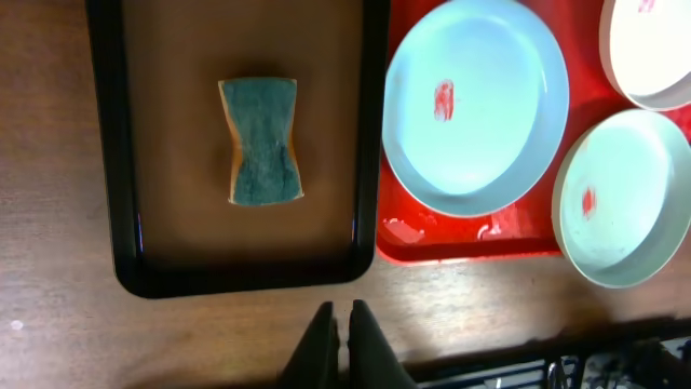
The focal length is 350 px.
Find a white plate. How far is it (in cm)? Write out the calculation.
Pixel: (622, 188)
Edges: (621, 112), (621, 286)
Apparent size = 286 - 112 = 174 px
Physical size ~ 18.3 cm
Distance from the camera = focal length * physical size / apparent size = 350 * 18.3 / 174 = 36.8 cm
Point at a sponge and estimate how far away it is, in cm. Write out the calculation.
Pixel: (257, 97)
Edges: (256, 78), (268, 204)
Apparent size = sqrt((268 - 256)**2 + (204 - 78)**2) = 127 px
Physical size ~ 8.8 cm
Distance from the camera = focal length * physical size / apparent size = 350 * 8.8 / 127 = 24.3 cm
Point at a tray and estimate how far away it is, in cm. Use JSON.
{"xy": [200, 246], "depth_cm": 28.2}
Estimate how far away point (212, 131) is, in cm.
26.6
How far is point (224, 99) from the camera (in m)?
0.239
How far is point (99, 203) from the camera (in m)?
0.259
